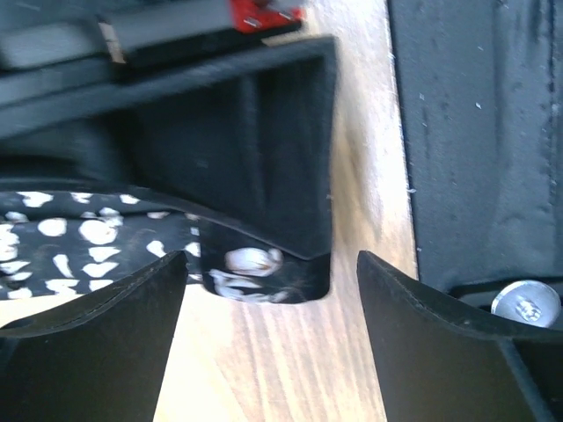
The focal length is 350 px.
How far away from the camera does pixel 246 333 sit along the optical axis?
195mm

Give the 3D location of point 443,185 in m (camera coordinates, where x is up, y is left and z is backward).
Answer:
(0.014, -0.074, -0.159)

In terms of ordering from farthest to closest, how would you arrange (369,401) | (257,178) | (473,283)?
(369,401), (473,283), (257,178)

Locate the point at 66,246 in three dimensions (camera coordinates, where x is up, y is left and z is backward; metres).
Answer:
(-0.016, 0.109, -0.172)

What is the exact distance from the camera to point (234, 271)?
134mm

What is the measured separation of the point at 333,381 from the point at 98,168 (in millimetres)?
177

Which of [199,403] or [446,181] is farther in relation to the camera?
[199,403]

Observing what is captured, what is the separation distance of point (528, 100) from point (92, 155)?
0.538 feet

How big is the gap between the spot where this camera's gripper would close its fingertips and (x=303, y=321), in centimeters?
5.9

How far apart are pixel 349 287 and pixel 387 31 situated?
0.121 meters

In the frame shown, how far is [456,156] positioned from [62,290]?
0.685 feet

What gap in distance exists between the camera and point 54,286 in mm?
180

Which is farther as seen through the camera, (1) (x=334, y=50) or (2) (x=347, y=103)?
(2) (x=347, y=103)

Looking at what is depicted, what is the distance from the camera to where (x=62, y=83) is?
2.58 inches

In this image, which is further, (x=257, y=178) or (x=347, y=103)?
(x=347, y=103)

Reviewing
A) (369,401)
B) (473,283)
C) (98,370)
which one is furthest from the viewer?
(369,401)

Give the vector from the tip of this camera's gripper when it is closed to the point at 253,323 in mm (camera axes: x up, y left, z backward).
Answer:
(-42, 10, -44)

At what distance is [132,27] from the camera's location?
7.4 centimetres

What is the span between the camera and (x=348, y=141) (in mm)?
157

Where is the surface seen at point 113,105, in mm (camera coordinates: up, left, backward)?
(23, 35, -70)

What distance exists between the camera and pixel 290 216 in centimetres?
11.8

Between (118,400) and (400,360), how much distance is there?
78mm

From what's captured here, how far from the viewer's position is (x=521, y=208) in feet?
0.516

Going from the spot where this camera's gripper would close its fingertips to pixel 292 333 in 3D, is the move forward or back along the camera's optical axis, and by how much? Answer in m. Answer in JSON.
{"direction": "forward", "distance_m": 0.043}

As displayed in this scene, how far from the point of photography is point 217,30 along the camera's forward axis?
8.1cm

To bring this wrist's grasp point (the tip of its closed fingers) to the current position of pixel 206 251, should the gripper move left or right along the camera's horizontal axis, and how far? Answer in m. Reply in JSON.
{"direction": "left", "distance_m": 0.024}
